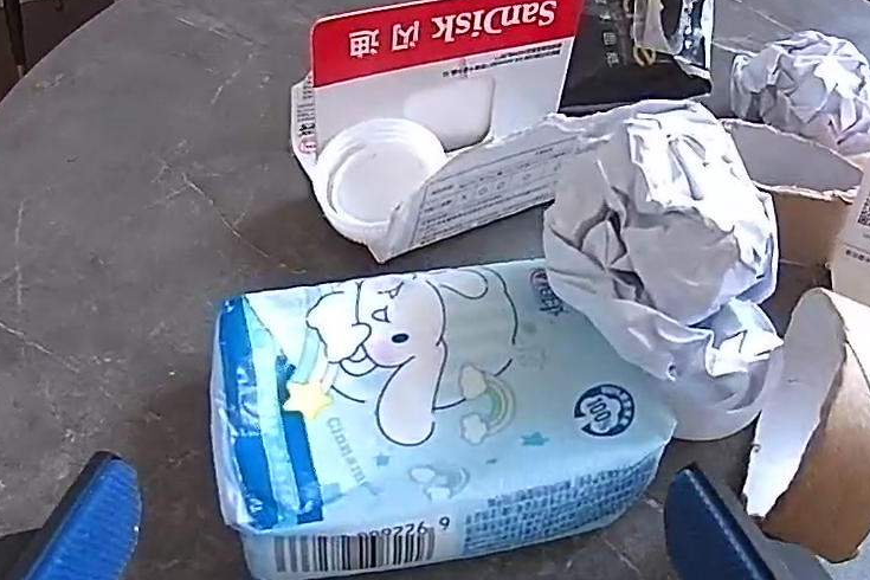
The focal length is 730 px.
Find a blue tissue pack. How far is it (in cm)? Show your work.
Location: (405, 419)
Opposite edges: (213, 446), (655, 385)
Span in the image = √((655 - 213)² + (446 - 385)²) = 446 px
Actual span ≈ 7.7 cm
Depth = focal length × actual span / span in the image = 730 × 7.7 / 446 = 12.6 cm
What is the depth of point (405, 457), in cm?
11.9
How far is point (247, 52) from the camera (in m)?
0.25
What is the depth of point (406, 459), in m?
0.12
